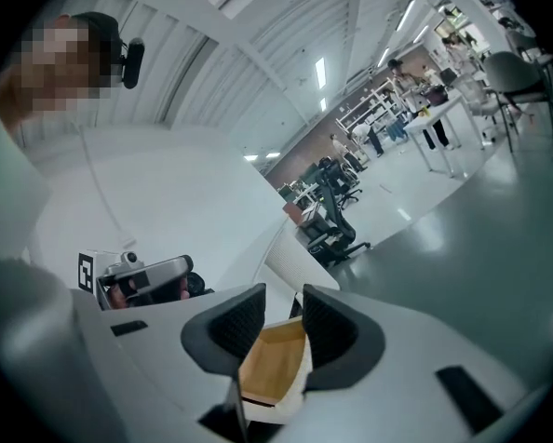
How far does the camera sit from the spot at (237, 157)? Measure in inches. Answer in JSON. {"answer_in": 78.2}
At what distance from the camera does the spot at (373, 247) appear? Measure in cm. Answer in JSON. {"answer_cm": 105.2}
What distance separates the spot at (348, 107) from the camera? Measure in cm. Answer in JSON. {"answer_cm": 353.2}
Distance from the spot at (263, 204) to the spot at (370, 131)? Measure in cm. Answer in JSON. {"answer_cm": 416.7}
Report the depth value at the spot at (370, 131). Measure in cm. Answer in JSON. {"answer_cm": 325.5}
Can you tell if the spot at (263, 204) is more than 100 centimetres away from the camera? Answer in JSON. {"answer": true}
